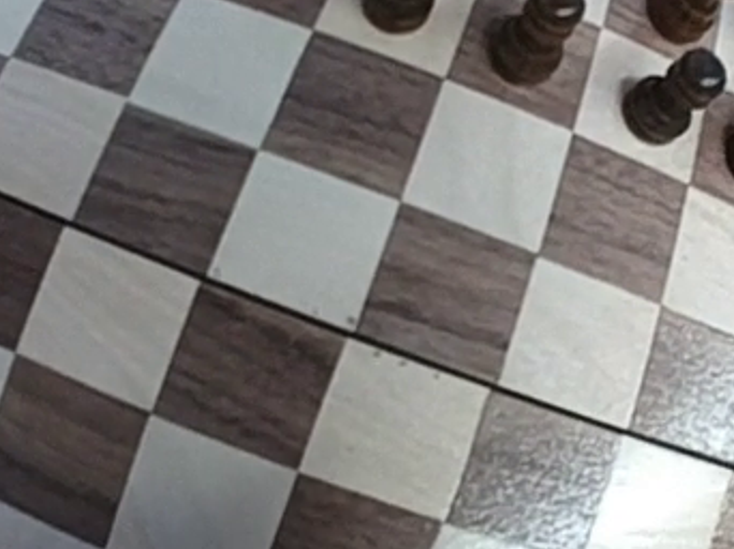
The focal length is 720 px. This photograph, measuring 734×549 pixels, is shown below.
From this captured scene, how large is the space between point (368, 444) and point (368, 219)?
4.5 cm

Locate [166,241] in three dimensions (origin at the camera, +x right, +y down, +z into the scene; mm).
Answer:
(-40, -7, 140)

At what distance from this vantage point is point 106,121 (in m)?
0.143

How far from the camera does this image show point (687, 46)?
16.1cm

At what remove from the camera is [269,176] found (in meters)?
0.144

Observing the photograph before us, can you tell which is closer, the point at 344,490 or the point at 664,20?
the point at 344,490

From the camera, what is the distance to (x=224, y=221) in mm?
142

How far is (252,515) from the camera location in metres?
0.134

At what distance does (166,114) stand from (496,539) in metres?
0.110

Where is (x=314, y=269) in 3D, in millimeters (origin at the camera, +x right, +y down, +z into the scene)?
(-10, -1, 142)

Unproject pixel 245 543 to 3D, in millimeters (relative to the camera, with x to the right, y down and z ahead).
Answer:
(-24, 52, 133)

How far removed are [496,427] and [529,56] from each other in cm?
7.7

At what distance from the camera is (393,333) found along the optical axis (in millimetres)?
142

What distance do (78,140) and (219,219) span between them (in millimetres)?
35

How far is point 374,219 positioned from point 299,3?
0.170ft

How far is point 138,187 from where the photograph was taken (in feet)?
0.463

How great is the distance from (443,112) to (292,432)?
0.239 ft

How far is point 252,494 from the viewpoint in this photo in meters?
0.134

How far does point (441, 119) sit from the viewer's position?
0.150m
